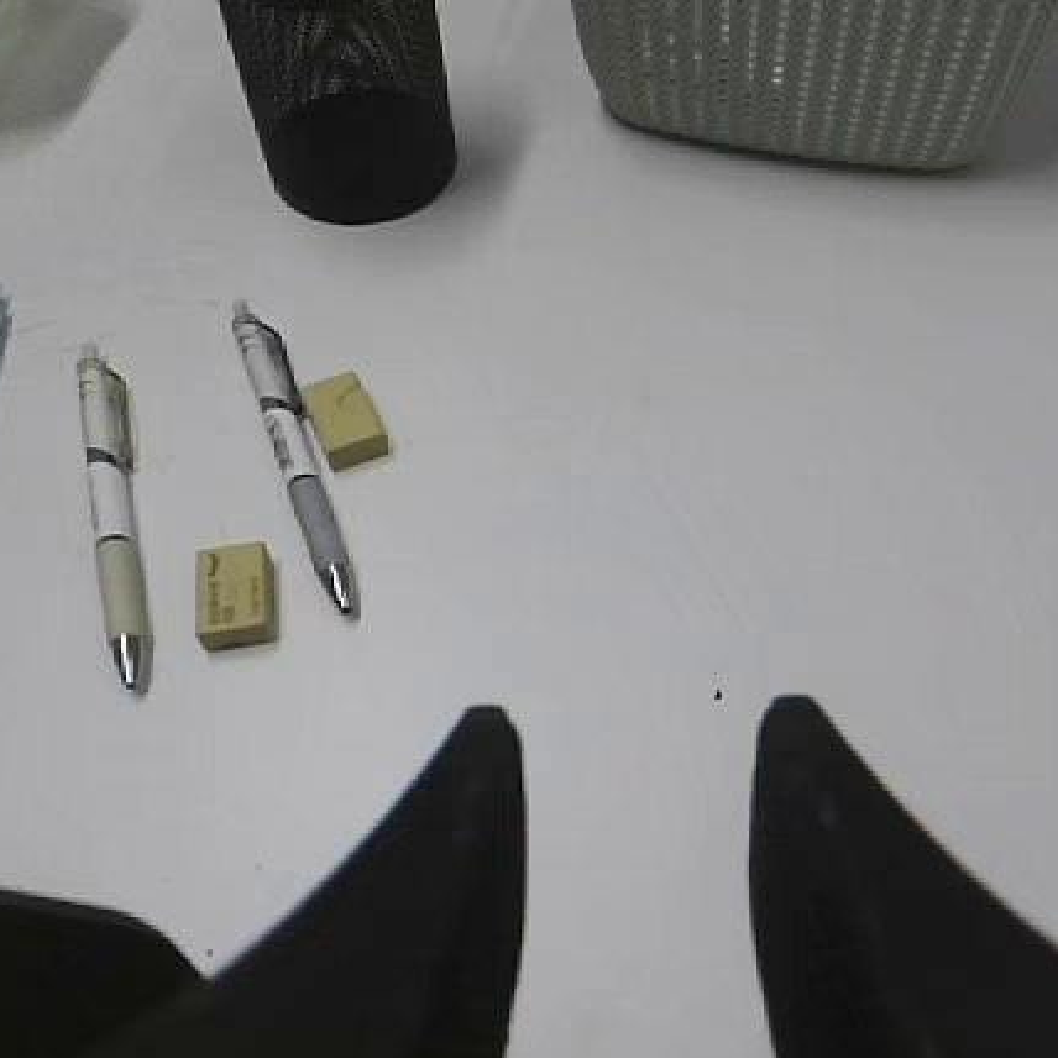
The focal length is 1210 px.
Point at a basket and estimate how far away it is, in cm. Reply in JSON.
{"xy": [893, 85], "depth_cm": 46.0}
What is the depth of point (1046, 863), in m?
0.33
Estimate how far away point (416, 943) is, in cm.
7.7
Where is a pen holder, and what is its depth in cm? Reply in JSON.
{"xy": [344, 75], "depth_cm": 43.1}
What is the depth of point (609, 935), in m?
0.32
